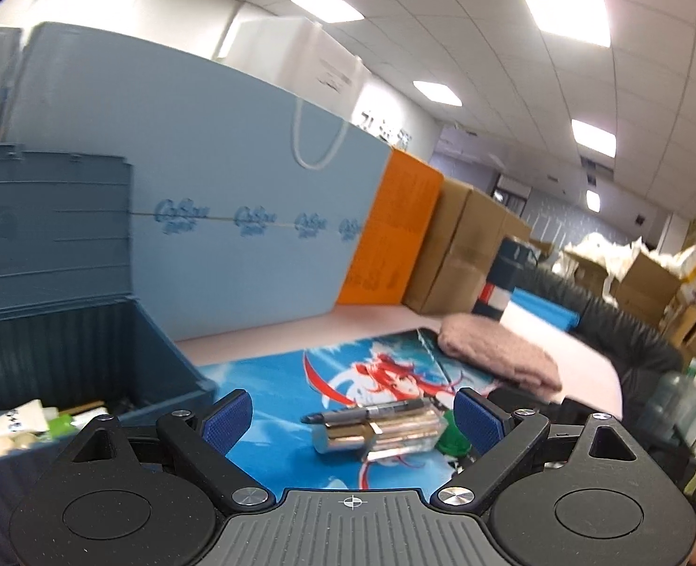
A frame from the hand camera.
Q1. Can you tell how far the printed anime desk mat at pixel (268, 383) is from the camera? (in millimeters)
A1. about 331 mm

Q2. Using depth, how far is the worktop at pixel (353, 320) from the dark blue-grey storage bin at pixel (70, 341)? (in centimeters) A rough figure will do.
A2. about 43 cm

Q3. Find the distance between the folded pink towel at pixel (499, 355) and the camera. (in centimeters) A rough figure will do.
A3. about 52 cm

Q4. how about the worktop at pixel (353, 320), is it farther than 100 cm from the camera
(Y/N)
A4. N

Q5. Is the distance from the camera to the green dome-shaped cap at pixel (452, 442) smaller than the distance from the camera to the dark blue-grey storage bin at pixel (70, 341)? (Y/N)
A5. N

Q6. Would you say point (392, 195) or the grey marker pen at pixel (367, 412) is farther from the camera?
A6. point (392, 195)

